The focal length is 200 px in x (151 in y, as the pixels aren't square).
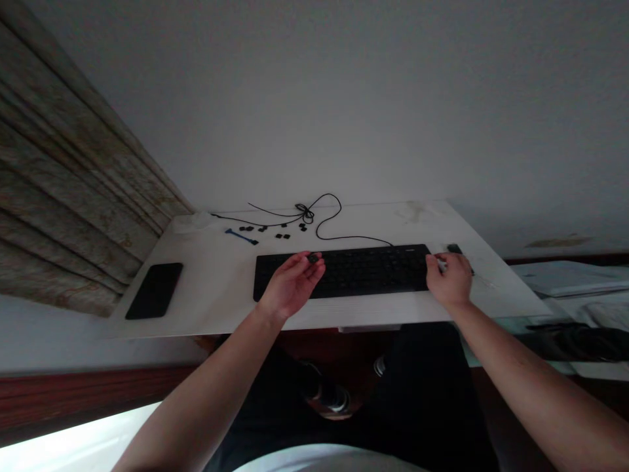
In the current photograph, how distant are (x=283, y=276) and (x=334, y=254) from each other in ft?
0.634

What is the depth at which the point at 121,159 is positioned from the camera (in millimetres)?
407

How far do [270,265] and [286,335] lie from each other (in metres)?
0.634

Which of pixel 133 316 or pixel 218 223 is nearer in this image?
pixel 133 316

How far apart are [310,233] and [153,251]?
42.4 centimetres

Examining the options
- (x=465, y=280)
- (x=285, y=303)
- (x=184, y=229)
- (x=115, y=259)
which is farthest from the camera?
(x=184, y=229)

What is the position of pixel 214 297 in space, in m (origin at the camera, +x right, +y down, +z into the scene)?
(-0.215, 0.177, 0.432)

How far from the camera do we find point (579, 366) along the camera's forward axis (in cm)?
54.9

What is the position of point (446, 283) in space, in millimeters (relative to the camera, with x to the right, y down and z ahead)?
(247, 120, 394)

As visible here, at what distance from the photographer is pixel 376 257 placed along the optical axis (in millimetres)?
485

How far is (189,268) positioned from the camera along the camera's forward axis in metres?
0.492

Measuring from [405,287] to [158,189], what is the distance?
2.201 ft

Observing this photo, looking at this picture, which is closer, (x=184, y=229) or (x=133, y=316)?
(x=133, y=316)

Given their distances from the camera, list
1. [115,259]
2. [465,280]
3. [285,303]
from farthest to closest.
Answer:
[115,259]
[465,280]
[285,303]

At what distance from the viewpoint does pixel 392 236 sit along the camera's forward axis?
554mm

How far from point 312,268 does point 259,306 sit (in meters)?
0.118

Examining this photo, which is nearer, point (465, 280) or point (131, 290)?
point (465, 280)

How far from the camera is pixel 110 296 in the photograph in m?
0.420

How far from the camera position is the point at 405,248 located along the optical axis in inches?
19.90

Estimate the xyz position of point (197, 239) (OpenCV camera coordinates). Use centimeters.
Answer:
(-32.7, 1.5, 55.9)

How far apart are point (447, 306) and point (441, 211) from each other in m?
0.367

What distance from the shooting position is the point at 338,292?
1.406 feet

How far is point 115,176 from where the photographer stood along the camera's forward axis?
40.6cm
